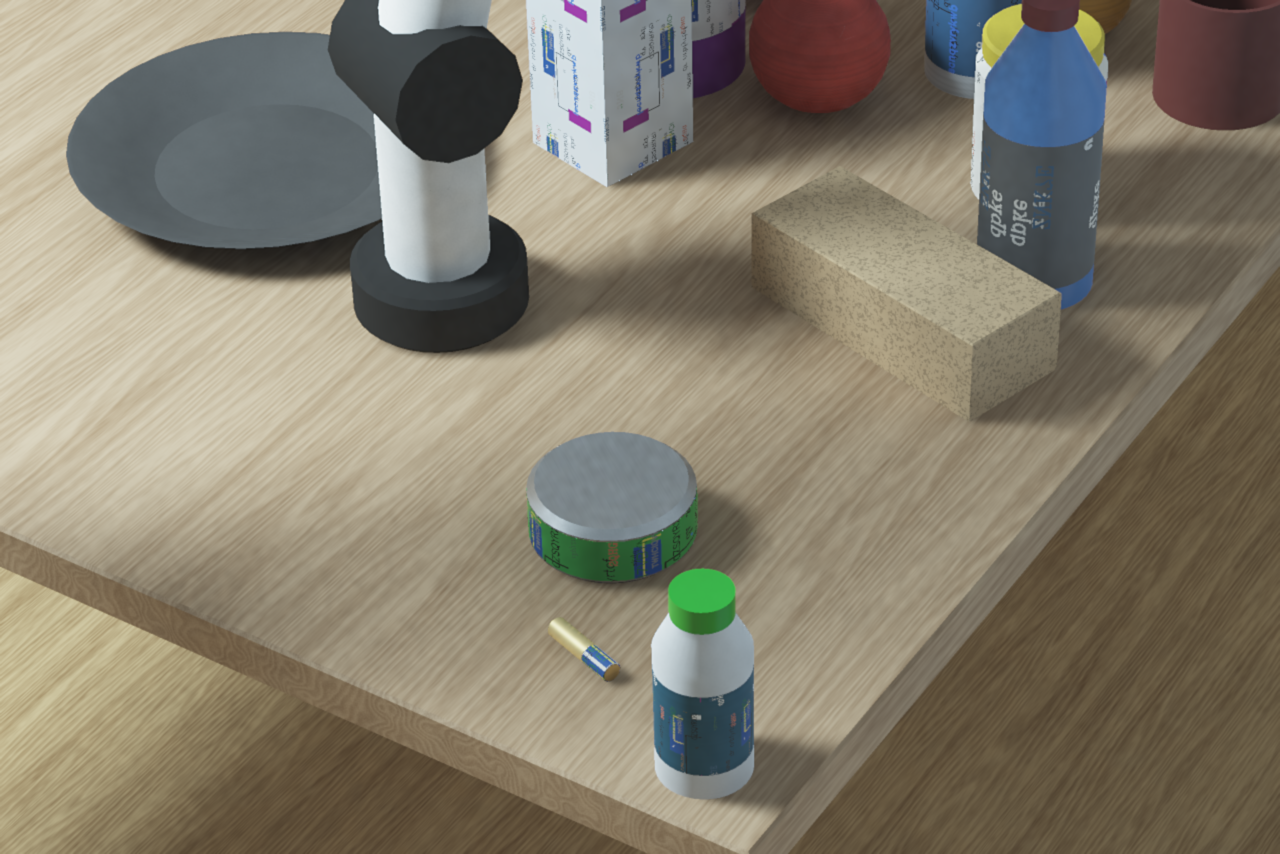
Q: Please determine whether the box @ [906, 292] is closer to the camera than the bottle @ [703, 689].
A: No.
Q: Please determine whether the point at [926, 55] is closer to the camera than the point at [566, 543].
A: No.
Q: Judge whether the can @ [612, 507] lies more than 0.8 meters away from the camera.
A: Yes.
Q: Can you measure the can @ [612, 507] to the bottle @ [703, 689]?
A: 0.18 meters.
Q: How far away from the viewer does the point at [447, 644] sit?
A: 1.65 meters.
